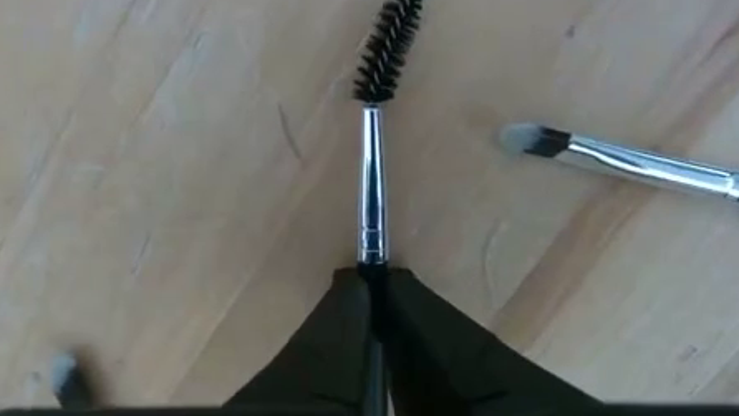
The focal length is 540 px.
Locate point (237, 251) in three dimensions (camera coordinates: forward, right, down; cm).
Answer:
(9.4, -2.3, 0.8)

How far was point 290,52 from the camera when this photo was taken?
85 mm

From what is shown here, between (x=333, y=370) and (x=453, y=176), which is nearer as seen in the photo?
(x=333, y=370)

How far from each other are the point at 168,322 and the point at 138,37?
0.166 feet

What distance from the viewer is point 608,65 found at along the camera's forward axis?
3.54 inches

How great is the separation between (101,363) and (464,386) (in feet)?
0.234

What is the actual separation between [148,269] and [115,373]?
23mm

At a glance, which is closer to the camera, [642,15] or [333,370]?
[333,370]

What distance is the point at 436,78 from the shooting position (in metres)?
0.089

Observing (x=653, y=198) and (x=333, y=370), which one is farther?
(x=653, y=198)

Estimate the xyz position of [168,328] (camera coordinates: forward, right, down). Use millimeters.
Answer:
(97, -37, 22)

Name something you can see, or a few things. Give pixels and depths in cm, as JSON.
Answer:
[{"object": "spiky-tipped brush", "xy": [373, 126], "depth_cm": 9.0}]

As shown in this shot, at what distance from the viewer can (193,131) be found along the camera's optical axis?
87 mm

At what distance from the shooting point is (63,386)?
0.099 meters

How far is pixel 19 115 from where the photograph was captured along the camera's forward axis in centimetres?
8.4

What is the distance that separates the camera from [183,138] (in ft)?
0.287

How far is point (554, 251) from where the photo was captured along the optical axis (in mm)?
98

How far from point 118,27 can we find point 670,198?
97 millimetres
